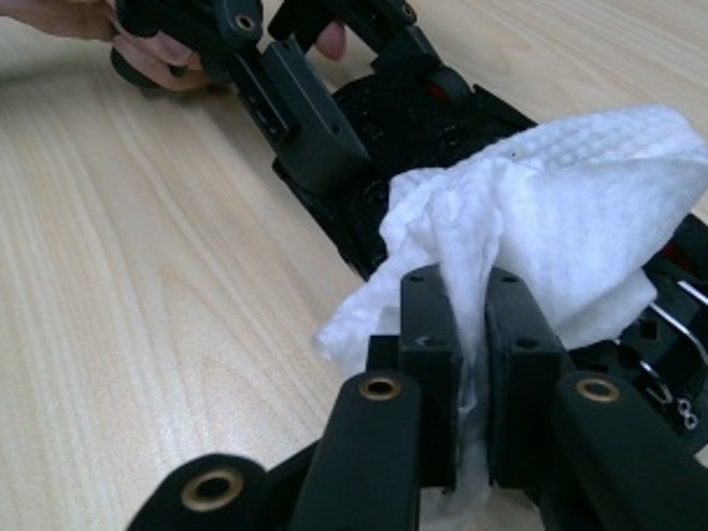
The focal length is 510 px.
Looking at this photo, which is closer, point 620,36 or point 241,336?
point 241,336

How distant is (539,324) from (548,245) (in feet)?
0.079

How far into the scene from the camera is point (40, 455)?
0.480 feet

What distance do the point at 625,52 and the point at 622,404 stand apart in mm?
220

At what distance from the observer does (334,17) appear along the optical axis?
200 mm

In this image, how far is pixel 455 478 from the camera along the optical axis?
0.075 m

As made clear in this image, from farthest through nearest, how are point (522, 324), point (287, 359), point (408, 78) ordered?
point (408, 78) → point (287, 359) → point (522, 324)

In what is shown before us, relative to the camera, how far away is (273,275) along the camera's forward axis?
0.565ft

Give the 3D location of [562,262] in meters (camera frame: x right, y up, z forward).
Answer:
(0.039, 0.001, 0.091)

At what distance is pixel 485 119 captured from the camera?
160 mm

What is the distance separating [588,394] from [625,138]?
0.209 feet

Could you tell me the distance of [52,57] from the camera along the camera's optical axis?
29.0 cm

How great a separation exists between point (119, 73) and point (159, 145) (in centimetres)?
4.7

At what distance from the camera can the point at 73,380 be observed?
0.522 ft

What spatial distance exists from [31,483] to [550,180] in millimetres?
151

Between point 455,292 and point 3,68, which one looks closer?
point 455,292

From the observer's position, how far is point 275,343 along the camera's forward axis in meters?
0.156

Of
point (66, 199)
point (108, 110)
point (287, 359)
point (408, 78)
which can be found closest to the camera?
point (287, 359)

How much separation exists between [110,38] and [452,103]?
0.517 feet

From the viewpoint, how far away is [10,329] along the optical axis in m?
0.176

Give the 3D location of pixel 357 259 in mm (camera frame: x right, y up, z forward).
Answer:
(1, 2, 145)

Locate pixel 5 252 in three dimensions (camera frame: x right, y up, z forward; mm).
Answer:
(-126, 5, 198)

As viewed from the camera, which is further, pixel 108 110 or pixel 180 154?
pixel 108 110
